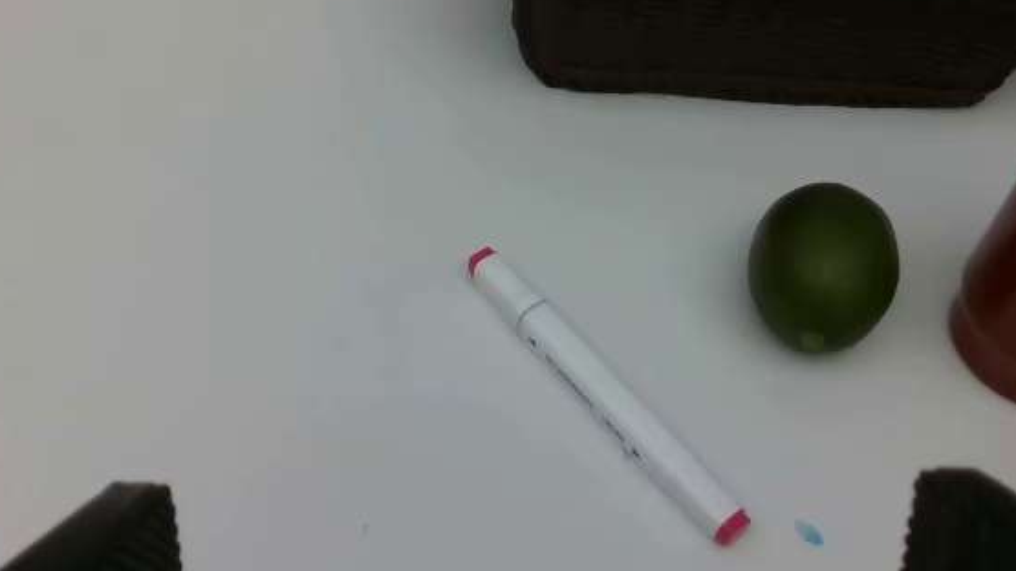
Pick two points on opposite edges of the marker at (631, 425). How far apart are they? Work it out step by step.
True size ≈ 15.8 cm
Opposite edges: (471, 256), (737, 537)
Size in the image = √((737 - 471)² + (537 - 256)²) = 387 px
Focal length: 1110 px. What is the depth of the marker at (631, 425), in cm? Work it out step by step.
Distance = focal length × true size / size in the image = 1110 × 15.8 / 387 = 45.3 cm
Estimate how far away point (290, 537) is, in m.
0.403
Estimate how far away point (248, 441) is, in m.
0.425
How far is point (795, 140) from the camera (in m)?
0.565
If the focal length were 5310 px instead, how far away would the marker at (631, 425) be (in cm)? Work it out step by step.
Distance = focal length × true size / size in the image = 5310 × 15.8 / 387 = 216.8 cm
